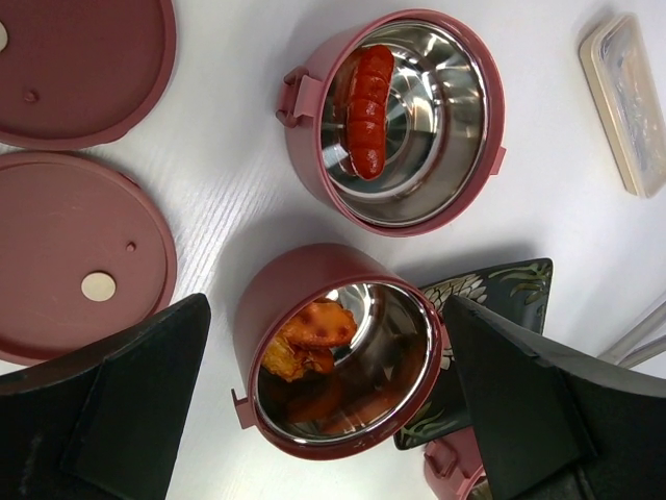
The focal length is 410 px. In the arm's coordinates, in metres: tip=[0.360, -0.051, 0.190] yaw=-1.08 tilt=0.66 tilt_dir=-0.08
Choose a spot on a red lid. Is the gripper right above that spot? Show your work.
Red lid: at (86, 65)
Spot straight below the gripper: (240, 207)
Offset right in the image ≈ -0.086 m
Offset up in the image ≈ 0.094 m
Image right, in the arm's axes = (cos(yaw), sin(yaw)) = (cos(-1.08), sin(-1.08)) = (0.471, -0.882)
Image up, in the arm's axes = (-sin(yaw), cos(yaw)) = (0.882, 0.471)
Move = offset right · image right + offset up · image up = -0.086 · (0.471, -0.882) + 0.094 · (0.882, 0.471) = (0.042, 0.120) m
Target = tip + move = (0.360, -0.051) + (0.042, 0.120) = (0.402, 0.069) m
Distance to move = √(0.042² + 0.120²) = 0.127 m
Lined up (within 0.02 m)? 0.127 ≥ 0.02, so no
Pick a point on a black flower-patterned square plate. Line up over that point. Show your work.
Black flower-patterned square plate: at (514, 289)
Spot straight below the gripper: (240, 207)
Offset right in the image ≈ 0.271 m
Offset up in the image ≈ -0.098 m
Image right, in the arm's axes = (cos(yaw), sin(yaw)) = (cos(-1.08), sin(-1.08)) = (0.471, -0.882)
Image up, in the arm's axes = (-sin(yaw), cos(yaw)) = (0.882, 0.471)
Move = offset right · image right + offset up · image up = 0.271 · (0.471, -0.882) + (-0.098) · (0.882, 0.471) = (0.041, -0.285) m
Target = tip + move = (0.360, -0.051) + (0.041, -0.285) = (0.401, -0.336) m
Distance to move = √(0.041² + (-0.285)²) = 0.288 m
Lined up to begin with (within 0.02 m)? 0.288 ≥ 0.02, so no
